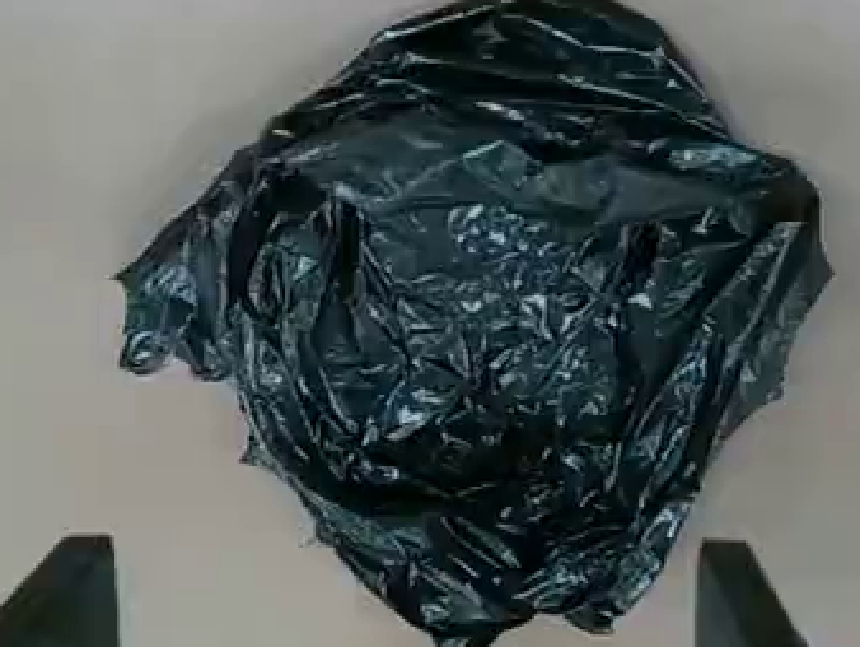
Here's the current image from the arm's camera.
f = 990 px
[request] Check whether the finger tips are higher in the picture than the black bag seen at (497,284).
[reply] no
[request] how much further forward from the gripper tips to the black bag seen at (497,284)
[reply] 44.1cm
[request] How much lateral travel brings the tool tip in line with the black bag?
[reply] 2.0cm to the right
